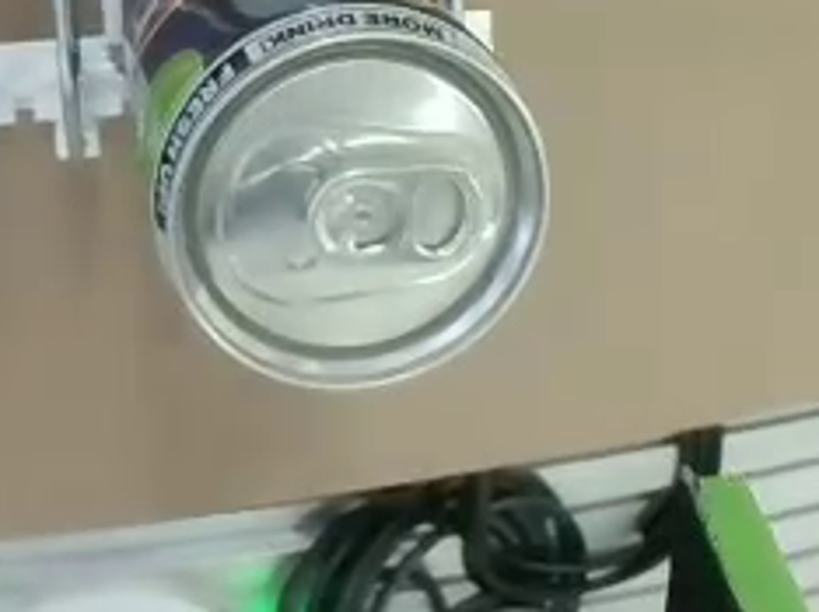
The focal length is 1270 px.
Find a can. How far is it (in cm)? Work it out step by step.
Position in the image: (344, 148)
Edge pixels: (144, 171), (529, 116)
Span in the image = sqrt((529 - 144)^2 + (171 - 116)^2) = 389 px
True span ≈ 5.3 cm
Depth = focal length * true span / span in the image = 1270 * 5.3 / 389 = 17.3 cm
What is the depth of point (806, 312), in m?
0.38
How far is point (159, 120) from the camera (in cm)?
18.7
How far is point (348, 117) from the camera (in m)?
0.17
